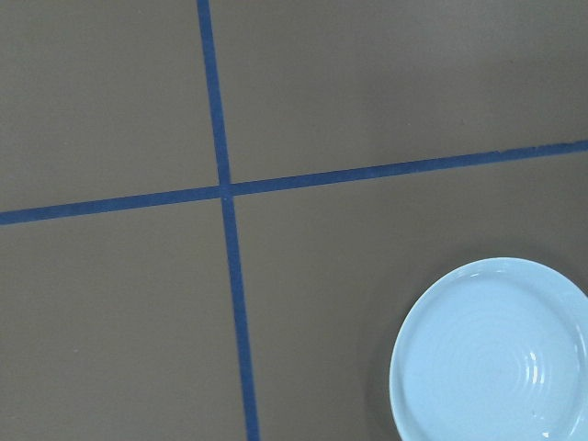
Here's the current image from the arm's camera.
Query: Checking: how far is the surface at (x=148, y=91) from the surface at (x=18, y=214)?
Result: 14.0 cm.
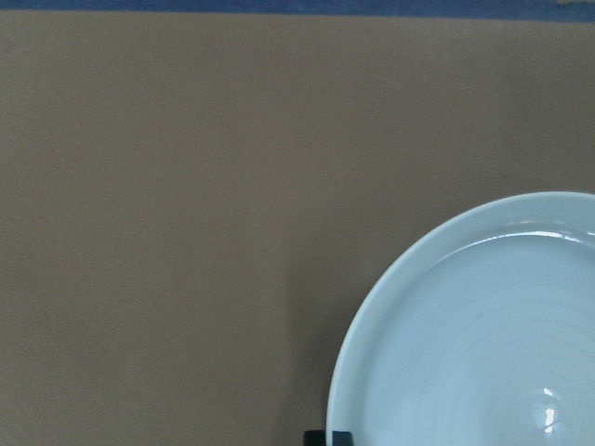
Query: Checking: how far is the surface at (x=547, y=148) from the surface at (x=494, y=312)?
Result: 8.2 cm.
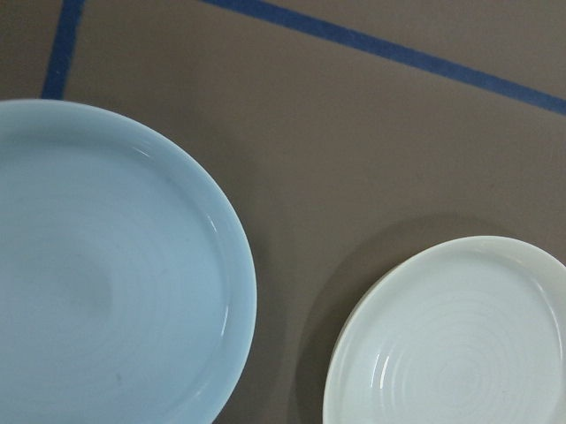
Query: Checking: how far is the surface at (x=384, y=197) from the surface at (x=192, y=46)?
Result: 12.5 cm.
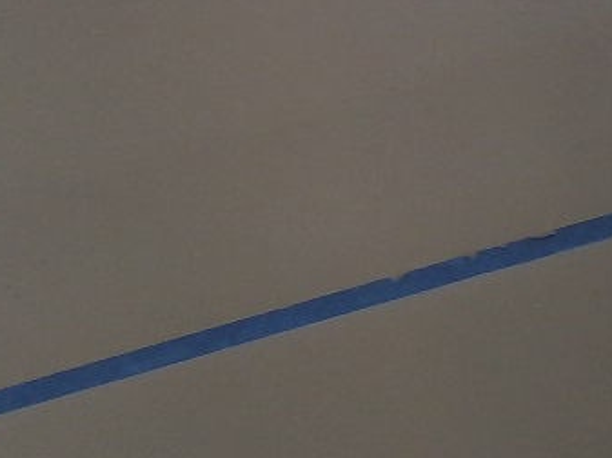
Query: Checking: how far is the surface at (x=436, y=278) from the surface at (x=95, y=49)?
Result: 19.0 cm.
